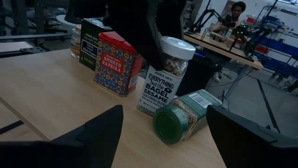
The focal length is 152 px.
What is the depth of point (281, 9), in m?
3.840
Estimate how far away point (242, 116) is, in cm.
216.6
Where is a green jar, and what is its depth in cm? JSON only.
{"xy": [183, 116], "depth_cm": 17.7}
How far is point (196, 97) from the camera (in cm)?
21.5
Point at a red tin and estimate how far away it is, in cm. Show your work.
Pixel: (114, 63)
Endpoints: (96, 61), (141, 66)
Size in pixels = √((141 - 96)² + (66 - 61)²) = 45 px
Real size ≈ 7.2 cm
Depth = focal length × real size / size in pixels = 152 × 7.2 / 45 = 24.3 cm
